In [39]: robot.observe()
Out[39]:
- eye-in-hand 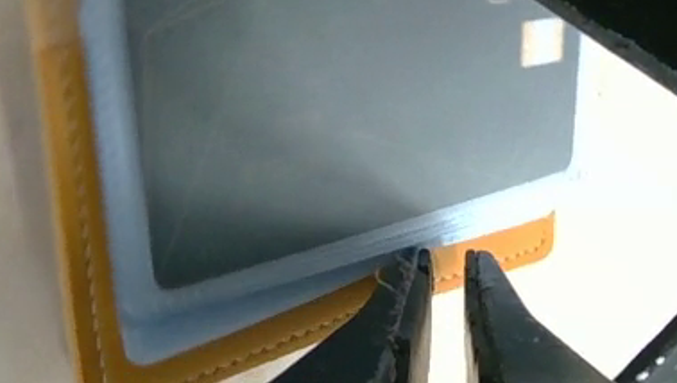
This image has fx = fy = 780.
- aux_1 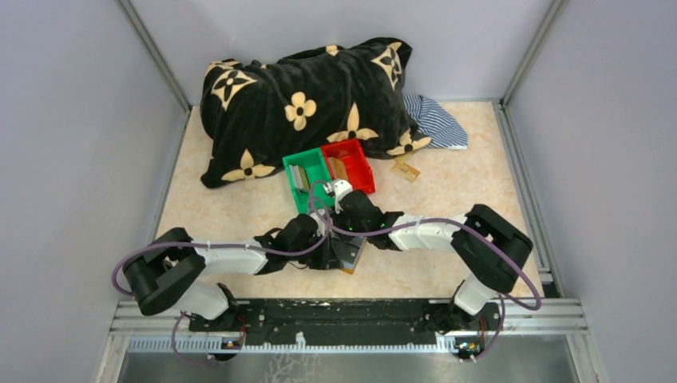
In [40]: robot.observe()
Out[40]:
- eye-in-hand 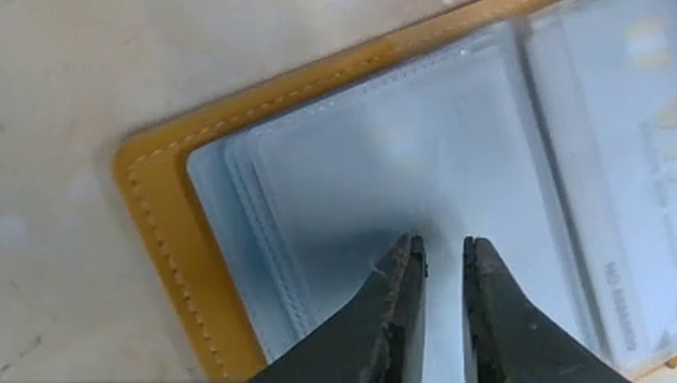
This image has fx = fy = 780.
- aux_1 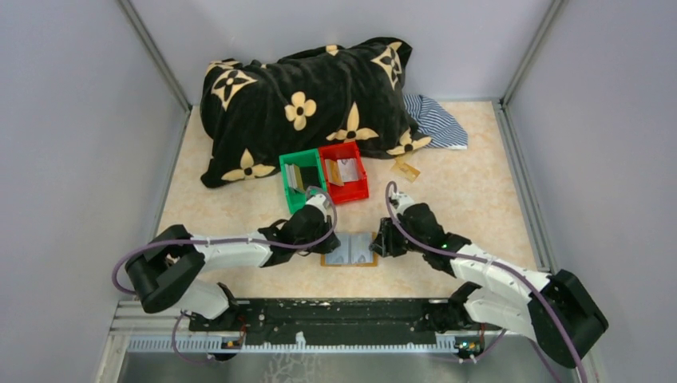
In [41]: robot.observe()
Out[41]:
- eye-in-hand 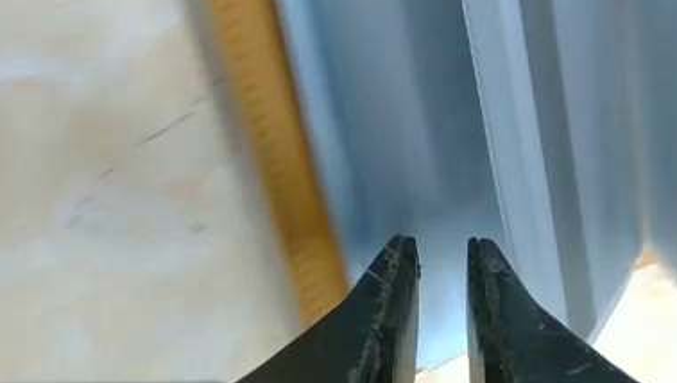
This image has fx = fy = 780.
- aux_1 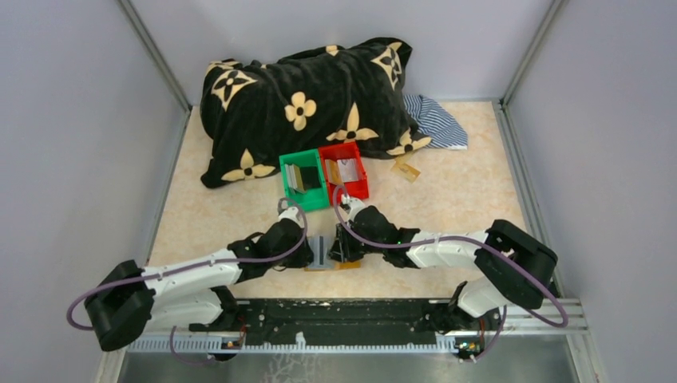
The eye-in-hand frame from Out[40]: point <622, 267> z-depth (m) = 0.173
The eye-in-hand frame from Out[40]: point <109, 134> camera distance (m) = 0.143
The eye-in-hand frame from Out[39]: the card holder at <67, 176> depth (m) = 0.110
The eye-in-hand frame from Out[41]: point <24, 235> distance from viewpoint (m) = 0.144
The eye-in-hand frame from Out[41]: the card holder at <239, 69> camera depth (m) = 0.143
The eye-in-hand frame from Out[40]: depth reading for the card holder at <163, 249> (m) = 0.146
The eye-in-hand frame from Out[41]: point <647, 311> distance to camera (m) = 0.196
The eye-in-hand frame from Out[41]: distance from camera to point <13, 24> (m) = 0.133
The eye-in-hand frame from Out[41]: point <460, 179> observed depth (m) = 0.153
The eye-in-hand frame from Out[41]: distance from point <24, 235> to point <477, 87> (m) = 0.085
